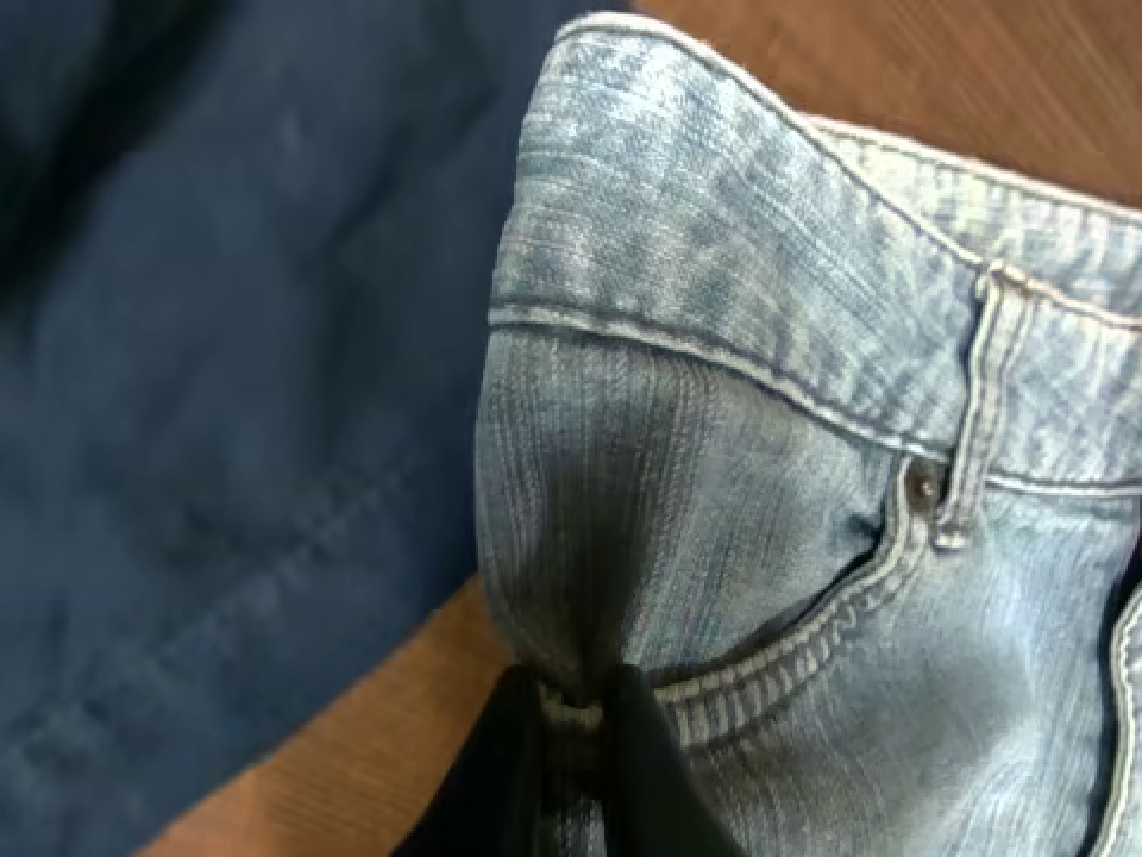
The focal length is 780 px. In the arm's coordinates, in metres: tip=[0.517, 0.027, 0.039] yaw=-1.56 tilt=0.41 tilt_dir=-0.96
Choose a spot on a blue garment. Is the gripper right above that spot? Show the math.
Blue garment: at (162, 198)
Where the gripper would land: (488, 562)
Error right in the image ~ -0.045 m
Error up in the image ~ 0.060 m
Image right, in the arm's axes = (cos(yaw), sin(yaw)) = (cos(-1.56), sin(-1.56)) = (0.011, -1.000)
Image up, in the arm's axes = (-sin(yaw), cos(yaw)) = (1.000, 0.011)
Move = error right * image right + error up * image up = -0.045 * (0.011, -1.000) + 0.060 * (1.000, 0.011) = (0.060, 0.046) m
Goal = tip + move = (0.517, 0.027) + (0.060, 0.046) = (0.577, 0.073) m
Distance to move = sqrt(0.060**2 + 0.046**2) = 0.076 m
Lined up (within 0.02 m)? 0.076 >= 0.02, so no
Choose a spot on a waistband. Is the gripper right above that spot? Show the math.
Waistband: at (738, 234)
Where the gripper would land: (488, 562)
Error right in the image ~ 0.046 m
Error up in the image ~ 0.058 m
Image right, in the arm's axes = (cos(yaw), sin(yaw)) = (cos(-1.56), sin(-1.56)) = (0.011, -1.000)
Image up, in the arm's axes = (-sin(yaw), cos(yaw)) = (1.000, 0.011)
Move = error right * image right + error up * image up = 0.046 * (0.011, -1.000) + 0.058 * (1.000, 0.011) = (0.059, -0.045) m
Goal = tip + move = (0.517, 0.027) + (0.059, -0.045) = (0.576, -0.018) m
Distance to move = sqrt(0.059**2 + (-0.045)**2) = 0.074 m
Lined up (within 0.02 m)? 0.074 >= 0.02, so no
